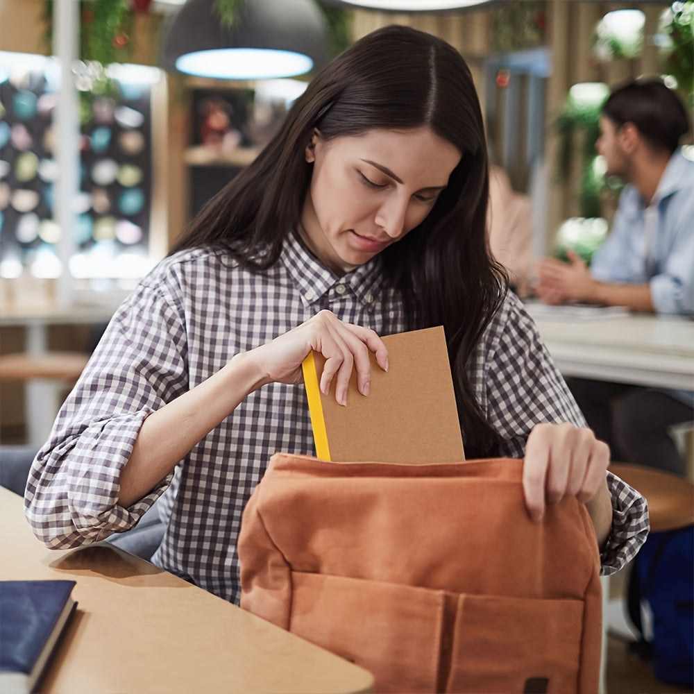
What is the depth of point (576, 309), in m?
2.92
